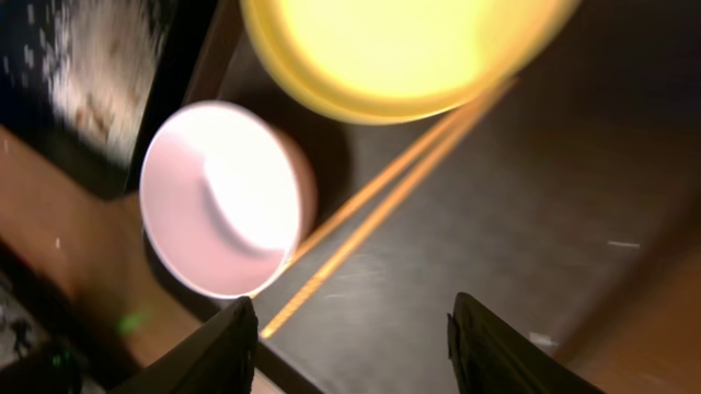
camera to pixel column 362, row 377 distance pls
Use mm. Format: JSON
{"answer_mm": 247}
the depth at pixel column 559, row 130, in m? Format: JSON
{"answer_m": 0.183}
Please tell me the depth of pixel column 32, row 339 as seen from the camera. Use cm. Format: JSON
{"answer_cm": 34.9}
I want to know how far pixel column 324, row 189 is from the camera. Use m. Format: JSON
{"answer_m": 0.235}
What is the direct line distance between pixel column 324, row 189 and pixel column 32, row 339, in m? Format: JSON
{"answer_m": 0.350}
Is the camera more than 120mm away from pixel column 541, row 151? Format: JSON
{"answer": true}
